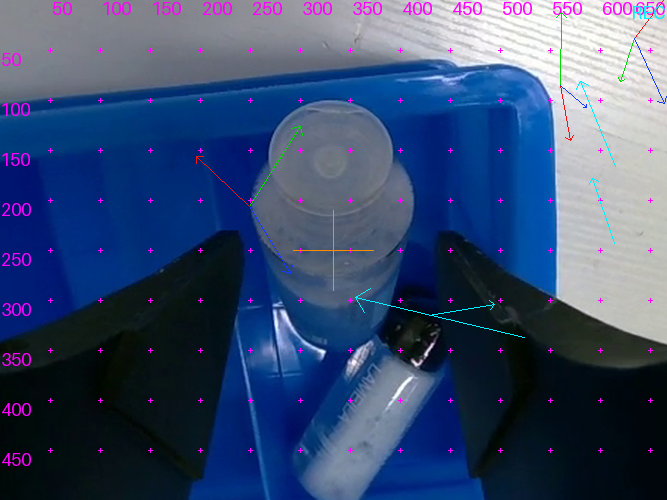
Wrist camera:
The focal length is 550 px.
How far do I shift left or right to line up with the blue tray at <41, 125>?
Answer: 0.067 m to the left
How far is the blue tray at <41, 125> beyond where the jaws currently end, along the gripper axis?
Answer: 0.009 m
